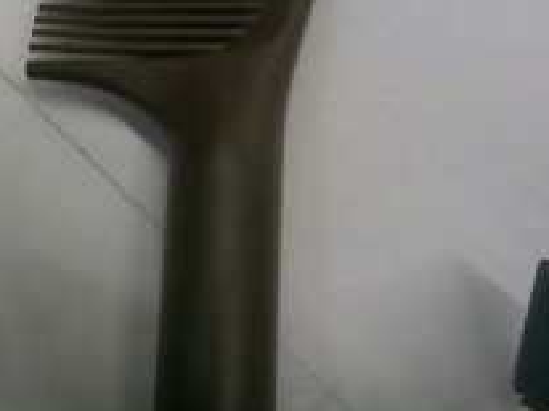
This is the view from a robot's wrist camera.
> Guess how far the dark comb at pixel (218, 197) is from the lens.
(1) 8.9 cm
(2) 14.7 cm
(3) 5.4 cm
(1) 8.9 cm
> How far off is the spot at pixel (253, 178) from whoever took this picture?
(1) 9.1 cm
(2) 15.8 cm
(3) 5.3 cm
(4) 27.4 cm
(1) 9.1 cm
> What depth would a depth sensor at the camera report for the spot at pixel (380, 216)?
(1) 6.3 cm
(2) 18.7 cm
(3) 3.6 cm
(4) 10.8 cm
(4) 10.8 cm
> Give the 3D distance separating the spot at pixel (380, 216) and the dark comb at pixel (218, 197).
(1) 2.2 cm
(2) 3.3 cm
(2) 3.3 cm
> How far do you reckon the spot at pixel (388, 184) is from the spot at pixel (99, 133)?
(1) 5.3 cm
(2) 37.0 cm
(3) 10.2 cm
(4) 19.4 cm
(1) 5.3 cm
